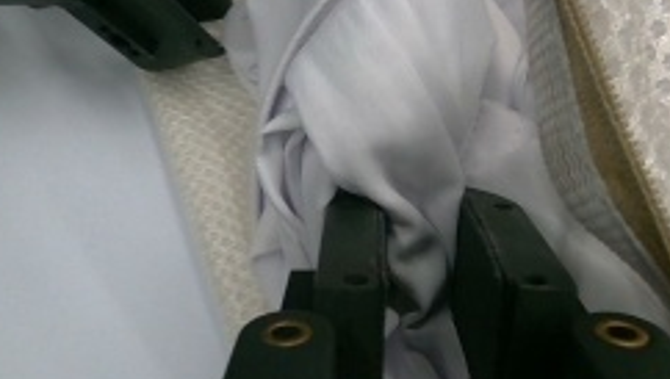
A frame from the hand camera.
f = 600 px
The white cloth @ (391, 65) appears at a camera distance of 10.1cm.
The straight-line distance between the white cloth @ (391, 65) and pixel (26, 200) is 12.5cm.
Along the camera's viewing axis, pixel (228, 308) is 16.7cm out.
From the viewpoint of this photo, pixel (638, 349) is 6.5cm away.
Of the two, pixel (350, 313) and pixel (26, 200), the farther is pixel (26, 200).
